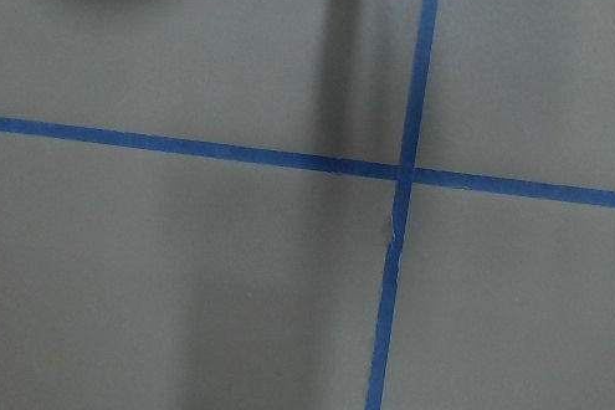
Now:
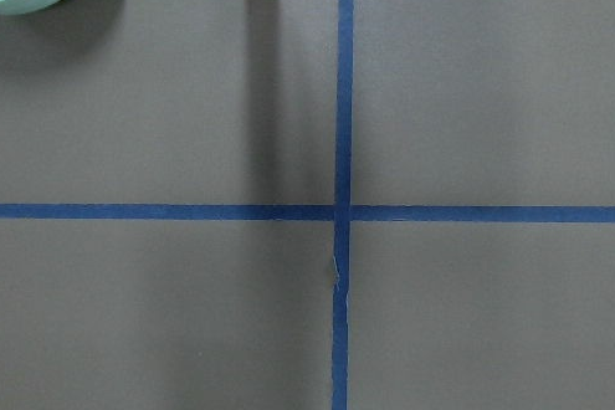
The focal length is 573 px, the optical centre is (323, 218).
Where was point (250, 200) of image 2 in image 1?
[315, 151]
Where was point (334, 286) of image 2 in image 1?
[389, 245]
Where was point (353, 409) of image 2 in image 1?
[392, 366]
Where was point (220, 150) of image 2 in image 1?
[290, 97]
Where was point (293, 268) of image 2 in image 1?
[350, 223]
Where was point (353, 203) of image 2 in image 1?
[417, 165]
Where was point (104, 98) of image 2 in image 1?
[180, 31]
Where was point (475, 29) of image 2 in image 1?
[565, 1]
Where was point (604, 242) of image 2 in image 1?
out of view
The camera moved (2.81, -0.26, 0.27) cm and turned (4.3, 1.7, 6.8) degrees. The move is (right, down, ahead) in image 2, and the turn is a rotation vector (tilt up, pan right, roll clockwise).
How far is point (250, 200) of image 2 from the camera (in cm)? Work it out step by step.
In image 1: (315, 151)
Lens distortion: small
Without the rotation = (315, 151) rotated by (-4.3, -1.7, -6.8) degrees = (293, 197)
Disparity in x = 293 − 250 = 43 px
Pixels from centre = 293 − 323 = -30 px
Depth = (focal length × move right − pixels from centre × move ahead) / disparity = (573 × 2.81 − (-30) × 0.27) / 43 = (1610.13 − (-8.1)) / 43 = 1618.23 / 43 = 37.6 cm
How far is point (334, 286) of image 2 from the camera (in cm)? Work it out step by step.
In image 1: (389, 245)
Lens distortion: small
Without the rotation = (389, 245) rotated by (-4.3, -1.7, -6.8) degrees = (377, 281)
Disparity in x = 377 − 334 = 43 px
Pixels from centre = 377 − 323 = 54 px
Depth = (focal length × move right − pixels from centre × move ahead) / disparity = (573 × 2.81 − 54 × 0.27) / 43 = (1610.13 − 14.58) / 43 = 1595.55 / 43 = 37.1 cm
